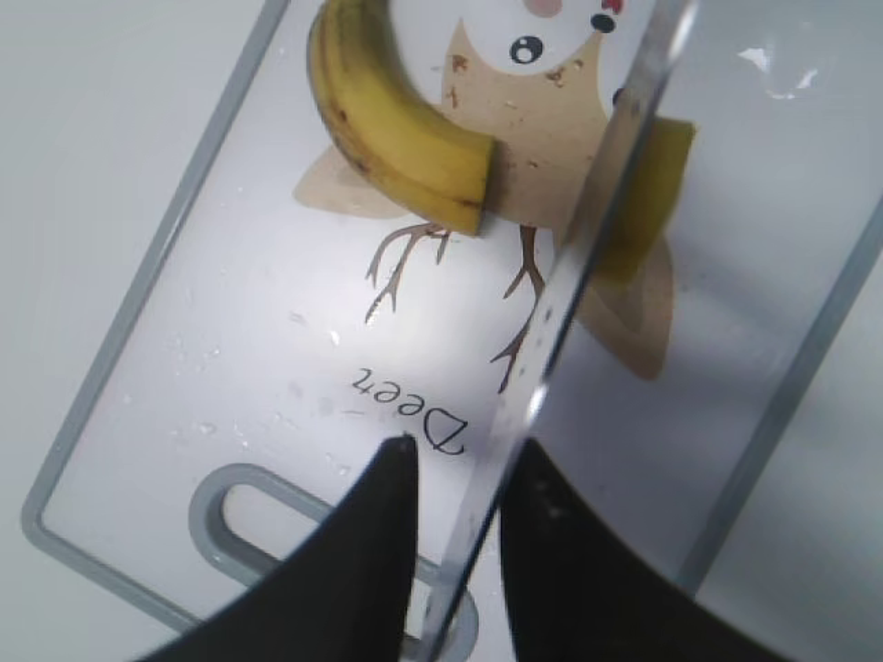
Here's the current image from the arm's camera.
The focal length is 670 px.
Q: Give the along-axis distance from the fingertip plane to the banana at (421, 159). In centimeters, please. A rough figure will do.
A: 11
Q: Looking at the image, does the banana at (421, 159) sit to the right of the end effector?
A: no
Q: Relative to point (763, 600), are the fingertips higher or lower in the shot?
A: higher
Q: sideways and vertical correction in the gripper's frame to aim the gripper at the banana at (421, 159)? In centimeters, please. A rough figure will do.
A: 1 left, 4 up
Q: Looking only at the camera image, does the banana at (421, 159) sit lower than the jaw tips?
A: no
